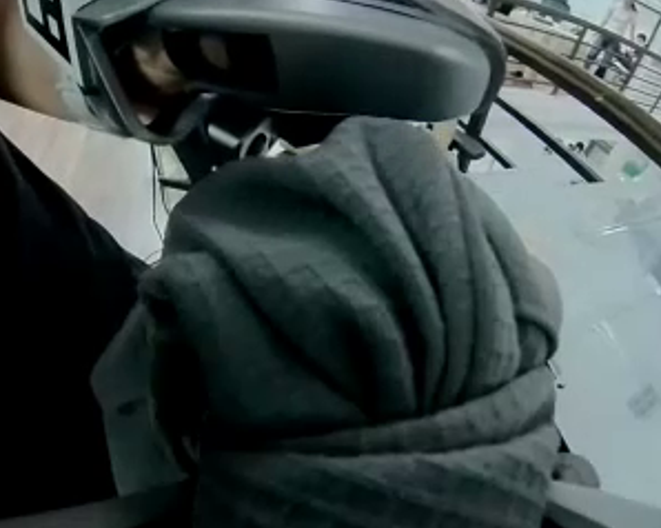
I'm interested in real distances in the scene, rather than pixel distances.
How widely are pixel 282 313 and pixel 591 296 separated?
2.313 feet

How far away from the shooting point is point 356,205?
3.89 inches

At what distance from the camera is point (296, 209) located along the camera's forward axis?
0.350 feet

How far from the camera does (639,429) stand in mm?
389

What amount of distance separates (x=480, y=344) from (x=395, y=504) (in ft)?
0.163

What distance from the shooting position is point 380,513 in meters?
0.068

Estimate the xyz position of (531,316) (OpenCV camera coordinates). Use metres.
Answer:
(0.063, 0.015, 0.093)

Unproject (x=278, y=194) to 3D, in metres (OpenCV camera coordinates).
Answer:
(-0.017, -0.023, 0.109)

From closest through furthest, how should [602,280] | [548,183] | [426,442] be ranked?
[426,442]
[602,280]
[548,183]

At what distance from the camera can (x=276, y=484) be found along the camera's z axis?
0.075 m

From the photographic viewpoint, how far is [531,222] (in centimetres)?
65.5

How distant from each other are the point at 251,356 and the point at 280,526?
0.151ft

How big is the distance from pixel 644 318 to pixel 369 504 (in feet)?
2.614

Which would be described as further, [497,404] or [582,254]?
[582,254]

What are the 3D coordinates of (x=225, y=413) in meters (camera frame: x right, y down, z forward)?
(-0.029, 0.040, 0.084)

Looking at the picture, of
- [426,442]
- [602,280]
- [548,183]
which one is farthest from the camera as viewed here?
[548,183]

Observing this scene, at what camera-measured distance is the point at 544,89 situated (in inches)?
122.39

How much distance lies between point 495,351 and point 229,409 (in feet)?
0.253

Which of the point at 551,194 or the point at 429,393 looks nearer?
the point at 429,393

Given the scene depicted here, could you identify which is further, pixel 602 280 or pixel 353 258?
pixel 602 280

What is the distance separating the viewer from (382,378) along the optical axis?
0.280 feet

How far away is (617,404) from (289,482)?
0.636m

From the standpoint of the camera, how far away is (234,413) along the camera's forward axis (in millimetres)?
84
